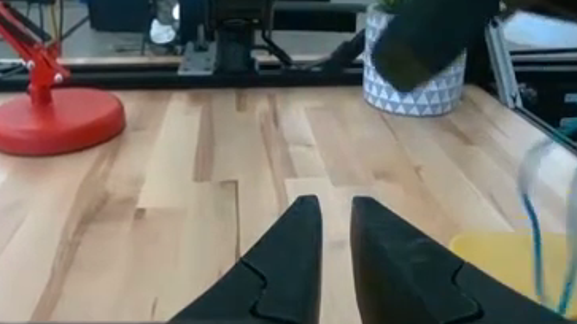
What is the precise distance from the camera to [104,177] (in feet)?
1.499

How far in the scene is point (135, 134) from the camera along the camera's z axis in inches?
21.01

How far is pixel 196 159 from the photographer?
0.489 m

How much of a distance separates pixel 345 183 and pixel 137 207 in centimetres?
17.8

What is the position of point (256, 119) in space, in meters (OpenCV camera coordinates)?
(-0.035, -0.047, 0.567)

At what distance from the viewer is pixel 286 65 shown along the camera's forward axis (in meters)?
0.709

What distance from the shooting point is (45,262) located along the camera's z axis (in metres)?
0.357

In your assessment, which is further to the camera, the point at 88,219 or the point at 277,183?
the point at 277,183

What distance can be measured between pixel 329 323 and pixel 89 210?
0.714 ft

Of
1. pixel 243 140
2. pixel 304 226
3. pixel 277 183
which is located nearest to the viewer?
pixel 304 226

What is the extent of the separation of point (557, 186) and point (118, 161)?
40.4 centimetres

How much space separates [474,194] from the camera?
450mm

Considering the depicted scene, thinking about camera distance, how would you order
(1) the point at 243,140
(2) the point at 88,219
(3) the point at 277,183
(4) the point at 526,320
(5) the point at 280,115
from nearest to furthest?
(4) the point at 526,320
(2) the point at 88,219
(3) the point at 277,183
(1) the point at 243,140
(5) the point at 280,115

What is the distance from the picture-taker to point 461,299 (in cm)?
6.4

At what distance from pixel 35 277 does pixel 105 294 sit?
0.176 feet

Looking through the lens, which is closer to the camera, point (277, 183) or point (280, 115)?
point (277, 183)

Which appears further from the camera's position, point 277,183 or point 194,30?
point 194,30

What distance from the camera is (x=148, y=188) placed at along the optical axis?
0.443 meters

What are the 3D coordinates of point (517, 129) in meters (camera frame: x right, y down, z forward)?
(0.255, -0.037, 0.571)

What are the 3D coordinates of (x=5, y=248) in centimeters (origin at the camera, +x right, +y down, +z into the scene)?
(-20.1, 6.1, 36.8)

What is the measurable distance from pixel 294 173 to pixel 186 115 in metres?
0.172

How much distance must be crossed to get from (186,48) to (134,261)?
18.29 inches

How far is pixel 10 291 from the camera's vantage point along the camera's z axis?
1.088ft
